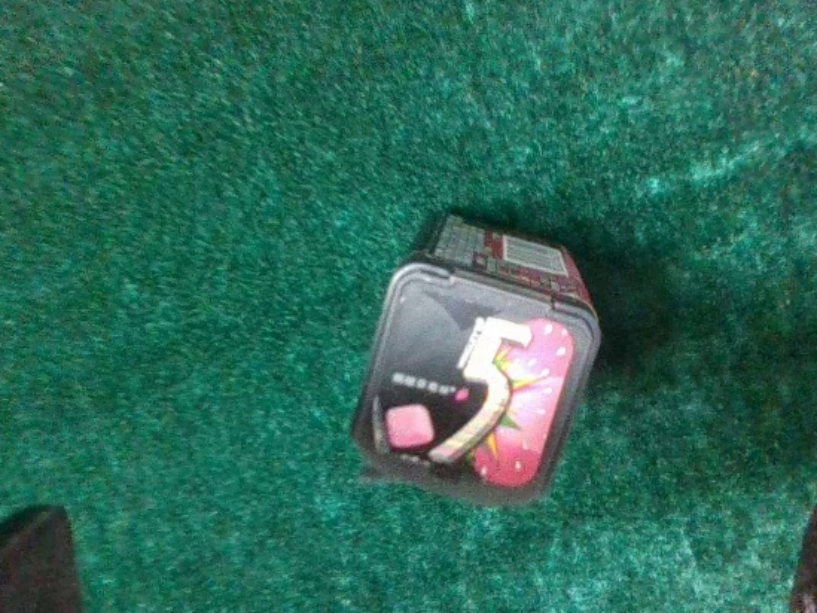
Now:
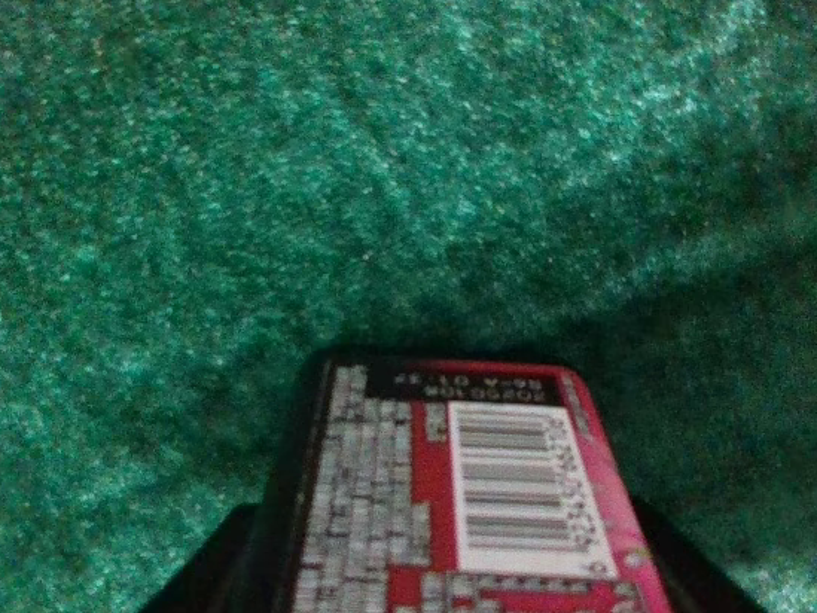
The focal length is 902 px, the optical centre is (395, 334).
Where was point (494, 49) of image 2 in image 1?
[550, 70]
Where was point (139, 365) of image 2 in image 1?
[342, 222]
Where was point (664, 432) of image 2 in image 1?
[622, 293]
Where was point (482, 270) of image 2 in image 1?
[532, 186]
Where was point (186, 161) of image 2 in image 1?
[389, 111]
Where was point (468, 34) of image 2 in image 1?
[537, 62]
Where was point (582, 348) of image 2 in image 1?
[581, 237]
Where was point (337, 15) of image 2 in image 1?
[475, 46]
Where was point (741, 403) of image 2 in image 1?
[666, 280]
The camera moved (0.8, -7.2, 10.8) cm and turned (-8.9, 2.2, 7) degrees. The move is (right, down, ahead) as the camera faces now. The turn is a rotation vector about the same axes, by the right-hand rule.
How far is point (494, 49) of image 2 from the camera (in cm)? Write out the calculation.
In image 1: (550, 70)
Lens distortion: small
With the camera's turn undone = (550, 70) rotated by (8.9, -2.2, -7) degrees = (479, -105)
Shift in y = -105 − 49 = -154 px
Pixels from centre = -105 − 334 = -439 px
Depth = (focal length × move down − pixels from centre × move ahead) ÷ shift = (902 × (-7.2) − (-439) × 10.8) ÷ (-154) = (-6494.4 − (-4741.2)) ÷ (-154) = -1753.2 ÷ (-154) = 11.4 cm
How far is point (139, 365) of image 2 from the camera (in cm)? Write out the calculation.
In image 1: (342, 222)
Lens distortion: small
With the camera's turn undone = (342, 222) rotated by (8.9, -2.2, -7) degrees = (282, 85)
Shift in y = 85 − 365 = -280 px
Pixels from centre = 85 − 334 = -249 px
Depth = (focal length × move down − pixels from centre × move ahead) ÷ shift = (902 × (-7.2) − (-249) × 10.8) ÷ (-280) = (-6494.4 − (-2689.2)) ÷ (-280) = -3805.2 ÷ (-280) = 13.6 cm
